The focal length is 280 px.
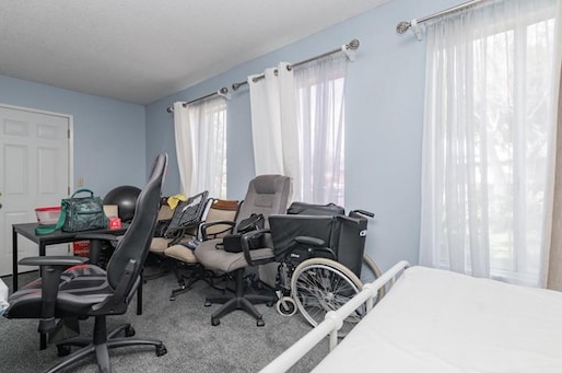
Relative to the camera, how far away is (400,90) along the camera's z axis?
2.12 meters

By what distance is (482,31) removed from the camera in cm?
178

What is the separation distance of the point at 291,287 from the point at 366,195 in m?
0.92

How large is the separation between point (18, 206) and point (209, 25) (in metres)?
3.23

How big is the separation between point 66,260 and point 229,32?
219 cm

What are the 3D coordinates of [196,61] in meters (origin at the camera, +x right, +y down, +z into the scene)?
(-0.94, -1.37, 3.06)

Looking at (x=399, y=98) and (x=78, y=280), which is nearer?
(x=78, y=280)

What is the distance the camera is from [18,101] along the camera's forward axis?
3.29m

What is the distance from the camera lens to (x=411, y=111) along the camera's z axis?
6.80 feet

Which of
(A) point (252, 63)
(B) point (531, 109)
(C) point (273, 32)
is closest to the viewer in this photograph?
(B) point (531, 109)

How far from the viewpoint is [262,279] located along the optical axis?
2.66 meters

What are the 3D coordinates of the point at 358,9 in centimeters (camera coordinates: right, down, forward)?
(59, -138, 225)

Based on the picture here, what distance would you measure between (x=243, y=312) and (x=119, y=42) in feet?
8.70

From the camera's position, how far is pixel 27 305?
115 cm

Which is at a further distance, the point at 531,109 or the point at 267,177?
the point at 267,177

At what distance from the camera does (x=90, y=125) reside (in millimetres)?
3928

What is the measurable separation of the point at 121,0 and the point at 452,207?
2.66 meters

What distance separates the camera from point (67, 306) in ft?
3.95

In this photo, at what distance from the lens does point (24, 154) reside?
3.35 meters

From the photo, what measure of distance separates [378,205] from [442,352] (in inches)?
61.3

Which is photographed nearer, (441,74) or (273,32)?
(441,74)

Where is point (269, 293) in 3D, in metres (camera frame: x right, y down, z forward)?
(-0.11, 0.97, 2.56)

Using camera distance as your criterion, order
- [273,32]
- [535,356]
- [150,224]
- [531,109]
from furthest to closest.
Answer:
[273,32] → [531,109] → [150,224] → [535,356]
